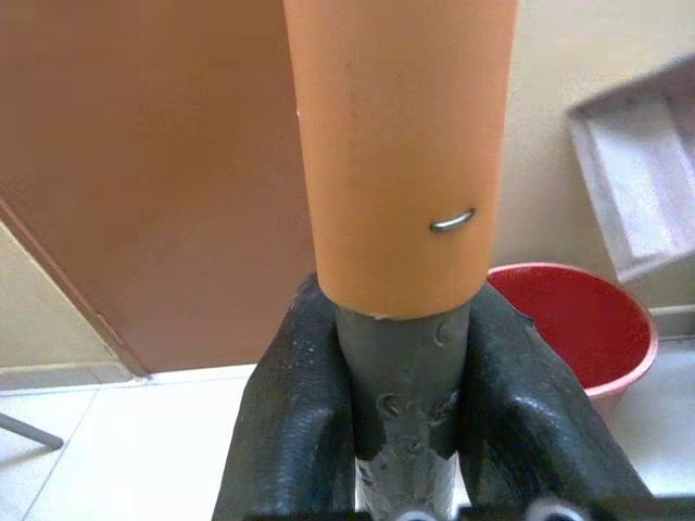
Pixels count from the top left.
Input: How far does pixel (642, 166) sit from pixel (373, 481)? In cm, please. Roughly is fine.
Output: About 72 cm.
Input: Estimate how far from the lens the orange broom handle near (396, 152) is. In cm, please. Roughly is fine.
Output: The camera is 6 cm from the orange broom handle near (396, 152).
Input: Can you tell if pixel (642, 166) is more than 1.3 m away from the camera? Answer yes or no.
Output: no
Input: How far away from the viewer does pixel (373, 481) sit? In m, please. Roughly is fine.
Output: 0.08 m, roughly.
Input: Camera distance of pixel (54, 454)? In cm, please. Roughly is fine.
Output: Depth: 99 cm.
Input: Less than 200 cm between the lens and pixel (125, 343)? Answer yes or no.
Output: yes
